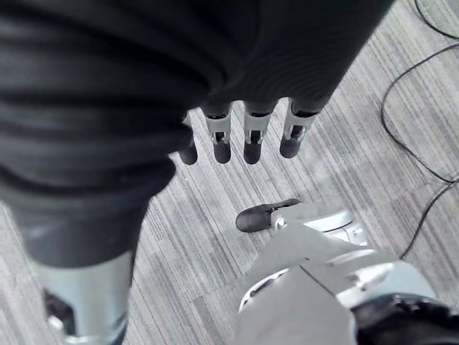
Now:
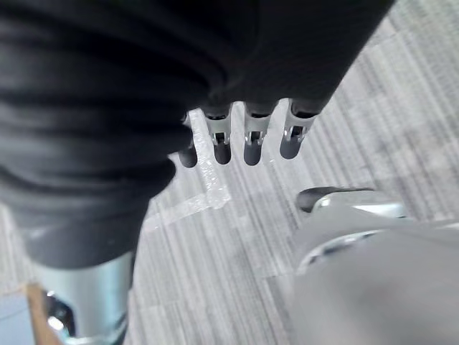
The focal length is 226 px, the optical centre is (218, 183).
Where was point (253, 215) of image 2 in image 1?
[173, 238]
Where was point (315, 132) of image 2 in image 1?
hidden
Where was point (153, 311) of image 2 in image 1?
out of view
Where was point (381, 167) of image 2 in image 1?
[280, 179]
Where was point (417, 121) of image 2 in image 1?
hidden
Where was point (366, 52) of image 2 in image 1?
hidden
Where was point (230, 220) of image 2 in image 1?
[148, 246]
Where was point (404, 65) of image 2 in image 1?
hidden
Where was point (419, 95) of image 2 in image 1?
hidden
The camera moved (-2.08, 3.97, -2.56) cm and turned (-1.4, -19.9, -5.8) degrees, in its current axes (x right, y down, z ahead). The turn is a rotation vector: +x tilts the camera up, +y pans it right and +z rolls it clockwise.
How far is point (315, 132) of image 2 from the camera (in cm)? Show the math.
In image 1: hidden, so can't triangulate
Depth ≈ 57.3 cm
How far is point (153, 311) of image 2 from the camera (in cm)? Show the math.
In image 1: out of view, so can't triangulate
Depth ≈ 93.1 cm
